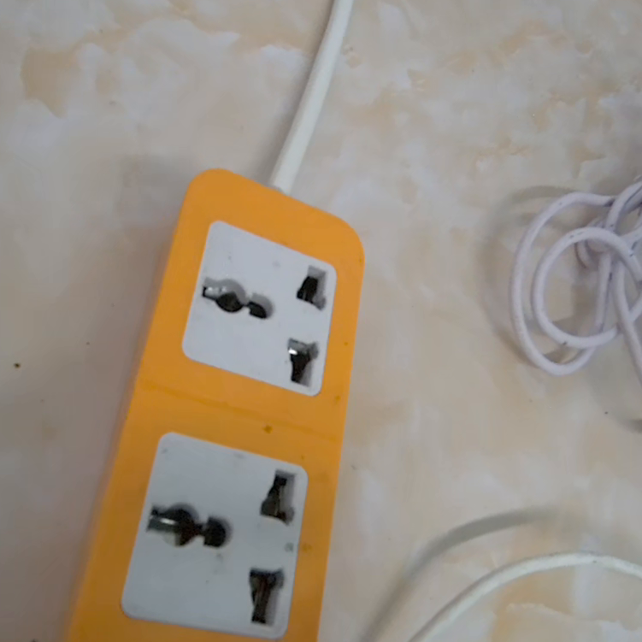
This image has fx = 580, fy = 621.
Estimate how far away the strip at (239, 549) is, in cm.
11.3
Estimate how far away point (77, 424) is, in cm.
14.1
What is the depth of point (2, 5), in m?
0.163
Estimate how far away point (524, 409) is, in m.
0.199
